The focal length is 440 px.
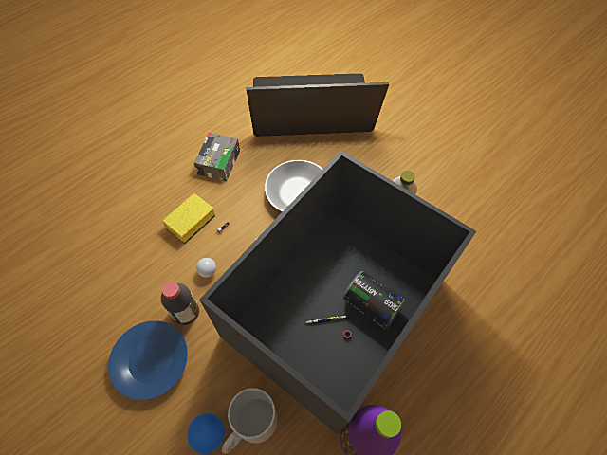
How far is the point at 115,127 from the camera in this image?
1186 mm

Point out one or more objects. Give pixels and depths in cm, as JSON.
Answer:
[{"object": "plate", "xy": [147, 360], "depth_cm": 87.5}, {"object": "ball", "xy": [206, 267], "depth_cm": 93.8}, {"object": "bottle", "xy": [179, 302], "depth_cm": 83.3}, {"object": "can", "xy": [374, 300], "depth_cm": 87.0}]

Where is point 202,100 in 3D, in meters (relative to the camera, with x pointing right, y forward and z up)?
(-0.287, 1.239, 0.360)

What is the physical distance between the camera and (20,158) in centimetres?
113.0

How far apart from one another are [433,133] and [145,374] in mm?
924

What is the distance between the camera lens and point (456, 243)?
2.724 feet

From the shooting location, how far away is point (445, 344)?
901 millimetres

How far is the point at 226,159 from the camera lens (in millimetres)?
1072

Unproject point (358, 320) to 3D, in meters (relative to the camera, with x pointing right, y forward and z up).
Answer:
(0.117, 0.921, -0.198)

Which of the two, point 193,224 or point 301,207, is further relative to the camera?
point 193,224

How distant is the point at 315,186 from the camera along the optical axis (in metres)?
0.84

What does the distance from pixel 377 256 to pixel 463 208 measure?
25.9 centimetres

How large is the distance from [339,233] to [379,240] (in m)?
0.10

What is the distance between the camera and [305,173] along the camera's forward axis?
109.9 centimetres

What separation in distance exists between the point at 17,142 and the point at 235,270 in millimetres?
818

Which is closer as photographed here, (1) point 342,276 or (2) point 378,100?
(1) point 342,276

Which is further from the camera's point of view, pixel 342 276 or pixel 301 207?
pixel 342 276

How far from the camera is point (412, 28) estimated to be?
4.615 ft
